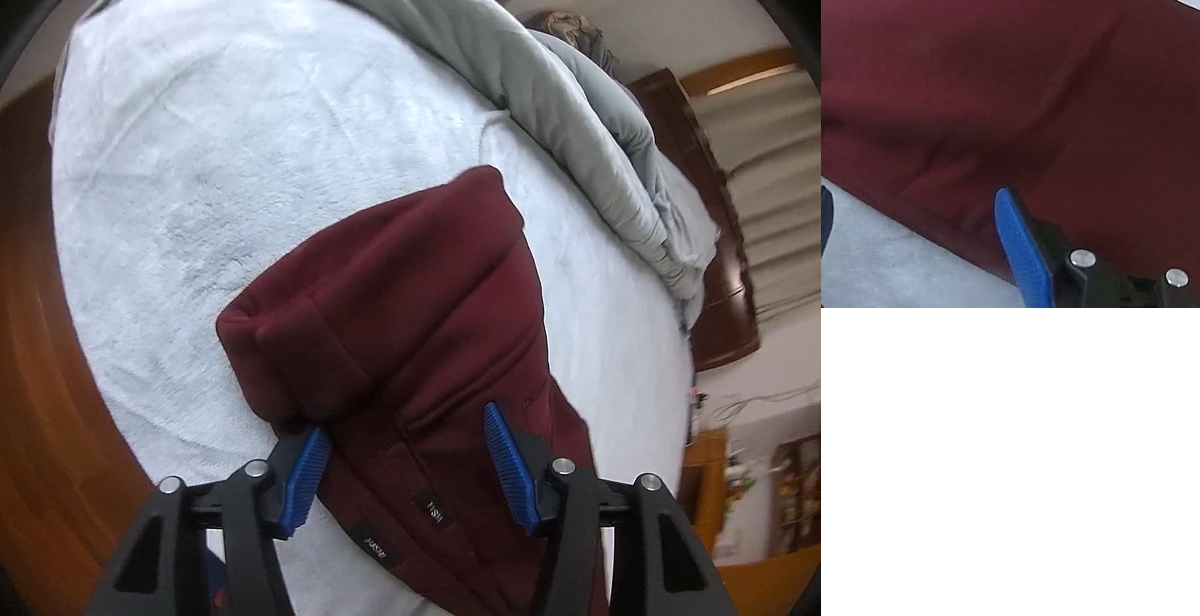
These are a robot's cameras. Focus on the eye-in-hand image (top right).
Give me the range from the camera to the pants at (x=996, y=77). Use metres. approximately 0.191 metres
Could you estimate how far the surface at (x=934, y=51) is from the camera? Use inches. approximately 8.0 inches
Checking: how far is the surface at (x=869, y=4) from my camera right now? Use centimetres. approximately 23.4 centimetres
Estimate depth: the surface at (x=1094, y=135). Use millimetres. approximately 172 millimetres
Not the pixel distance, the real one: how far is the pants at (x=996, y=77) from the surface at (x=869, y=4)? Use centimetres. approximately 13.3 centimetres
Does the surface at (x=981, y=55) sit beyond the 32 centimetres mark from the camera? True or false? false
